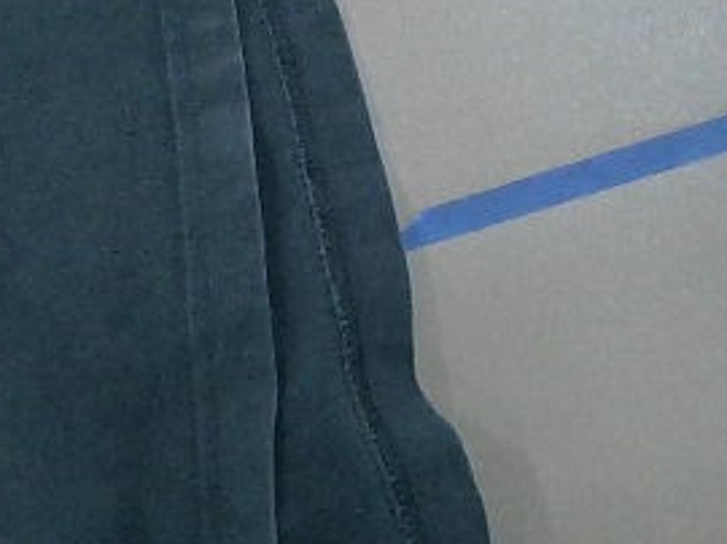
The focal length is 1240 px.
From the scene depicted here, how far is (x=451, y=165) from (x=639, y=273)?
0.057 meters

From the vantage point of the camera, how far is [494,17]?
342 mm

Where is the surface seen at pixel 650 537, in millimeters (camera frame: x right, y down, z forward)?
(65, 60, 286)

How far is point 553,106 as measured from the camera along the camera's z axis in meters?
0.328

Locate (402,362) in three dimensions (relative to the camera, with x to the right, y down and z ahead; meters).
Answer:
(0.010, 0.022, 0.309)

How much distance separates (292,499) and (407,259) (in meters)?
0.068

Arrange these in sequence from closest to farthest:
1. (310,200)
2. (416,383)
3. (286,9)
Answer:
(416,383)
(310,200)
(286,9)

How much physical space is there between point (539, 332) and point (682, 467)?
1.83 inches

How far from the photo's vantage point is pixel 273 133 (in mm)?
340

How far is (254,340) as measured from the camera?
318mm

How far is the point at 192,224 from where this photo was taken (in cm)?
33.5

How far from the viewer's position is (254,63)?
0.350m

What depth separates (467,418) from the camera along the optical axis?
12.02 inches

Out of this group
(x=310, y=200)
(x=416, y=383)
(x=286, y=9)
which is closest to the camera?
(x=416, y=383)

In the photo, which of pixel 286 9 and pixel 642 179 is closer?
pixel 642 179

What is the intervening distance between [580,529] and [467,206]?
87 mm

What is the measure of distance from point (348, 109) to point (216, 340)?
73mm

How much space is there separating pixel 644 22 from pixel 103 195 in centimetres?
15.5

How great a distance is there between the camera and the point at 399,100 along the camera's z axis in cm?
33.9

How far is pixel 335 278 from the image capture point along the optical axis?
320 millimetres

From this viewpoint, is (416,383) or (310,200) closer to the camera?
(416,383)

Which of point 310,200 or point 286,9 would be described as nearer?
point 310,200

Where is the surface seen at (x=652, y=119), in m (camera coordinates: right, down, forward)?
(0.075, -0.039, 0.320)
